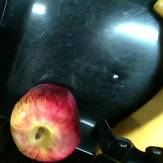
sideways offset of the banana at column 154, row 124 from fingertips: 101 millimetres to the right
